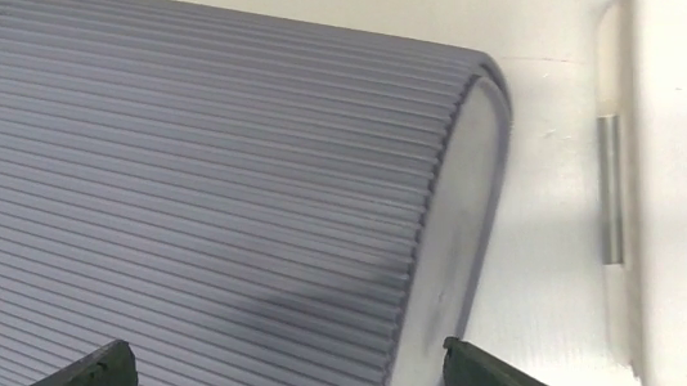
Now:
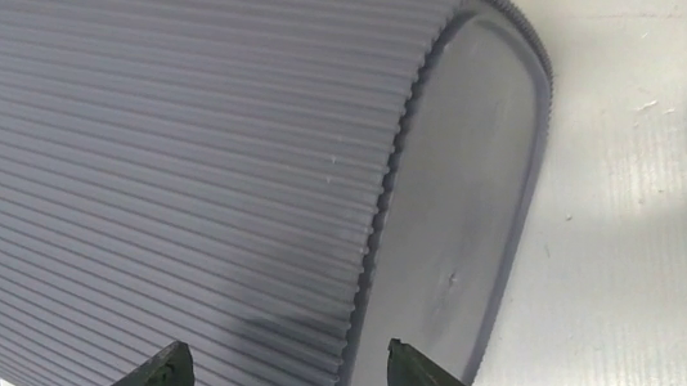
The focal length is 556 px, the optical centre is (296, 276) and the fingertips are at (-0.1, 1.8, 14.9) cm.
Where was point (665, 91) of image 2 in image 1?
[563, 121]
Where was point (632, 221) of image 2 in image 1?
[543, 227]
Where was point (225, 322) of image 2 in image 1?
[224, 313]
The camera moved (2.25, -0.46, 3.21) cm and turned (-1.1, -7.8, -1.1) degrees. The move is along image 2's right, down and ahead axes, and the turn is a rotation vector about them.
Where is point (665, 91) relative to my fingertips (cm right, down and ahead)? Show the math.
Match in image 1: (563, 121)
Lens distortion: small, but the point shifts too little to triangulate reliably
Depth ≈ 26.5 cm
Right of the camera ≈ 17.7 cm
Down from the camera ≈ -8.7 cm
Offset = (right, down, depth) - fingertips = (17.7, -8.7, 26.5) - (-0.1, 1.8, 14.9) = (17.8, -10.5, 11.6) cm
Would the fingertips close on that exact spot? no
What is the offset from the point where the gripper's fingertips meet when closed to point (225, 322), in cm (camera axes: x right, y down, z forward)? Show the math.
Match in image 1: (224, 313)
Lens distortion: small
Without the rotation = (224, 313) rotated by (1.1, 7.8, 1.1) degrees = (300, 301)
Parallax in x = 300 - 225 = 75 px
Pixels from centre = 300 - 296 = 4 px
Depth = (focal length × move right - pixels from centre × move ahead) / parallax = (556 × 2.25 - 4 × 3.21) / 75 = (1251 - 12.84) / 75 = 1238.16 / 75 = 16.5 cm
Right of the camera = (x - centre x) × depth / focal length = (225 - 296) × 16.5 / 556 = -2.1 cm
Down from the camera = (y - centre y) × depth / focal length = (322 - 276) × 16.5 / 556 = 1.4 cm
Offset = (right, down, depth) - fingertips = (-2.1, 1.4, 16.5) - (-0.1, 1.8, 14.9) = (-2.0, -0.4, 1.6) cm
Would the fingertips close on that exact spot? maybe
